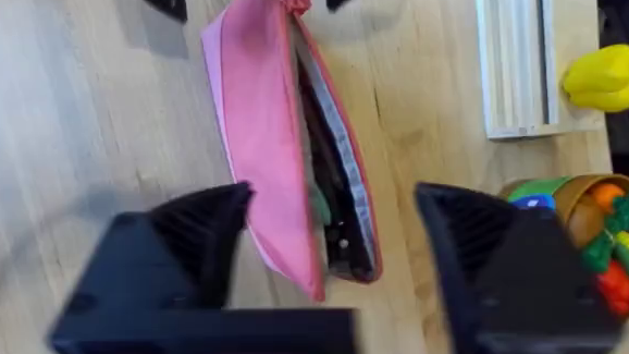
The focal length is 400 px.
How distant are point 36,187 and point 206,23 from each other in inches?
6.73

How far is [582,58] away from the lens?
14.15 inches

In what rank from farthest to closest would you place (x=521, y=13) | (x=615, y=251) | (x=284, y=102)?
(x=521, y=13) → (x=615, y=251) → (x=284, y=102)

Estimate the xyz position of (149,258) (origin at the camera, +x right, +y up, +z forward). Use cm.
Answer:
(-5.2, -2.6, 12.8)

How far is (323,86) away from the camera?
0.249 metres

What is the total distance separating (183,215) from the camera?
158 millimetres

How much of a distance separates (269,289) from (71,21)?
0.251m

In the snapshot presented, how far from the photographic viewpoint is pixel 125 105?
300mm

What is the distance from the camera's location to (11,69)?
0.905 ft

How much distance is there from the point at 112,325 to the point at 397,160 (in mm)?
309

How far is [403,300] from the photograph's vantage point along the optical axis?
1.269 feet

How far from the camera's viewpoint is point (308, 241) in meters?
0.235

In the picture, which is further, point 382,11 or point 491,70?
point 491,70

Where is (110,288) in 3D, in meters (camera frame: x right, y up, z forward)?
(-0.059, -0.032, 0.118)

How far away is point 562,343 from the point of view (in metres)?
0.098

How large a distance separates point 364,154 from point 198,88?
0.506 feet

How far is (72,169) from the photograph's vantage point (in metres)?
0.290

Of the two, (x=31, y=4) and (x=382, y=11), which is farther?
(x=382, y=11)

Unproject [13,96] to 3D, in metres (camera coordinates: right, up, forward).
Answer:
(-0.204, 0.055, 0.277)

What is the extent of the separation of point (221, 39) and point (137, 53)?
2.64 inches

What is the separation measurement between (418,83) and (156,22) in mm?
239

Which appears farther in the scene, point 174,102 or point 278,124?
point 174,102

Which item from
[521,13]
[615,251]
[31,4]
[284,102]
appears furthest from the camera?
[521,13]
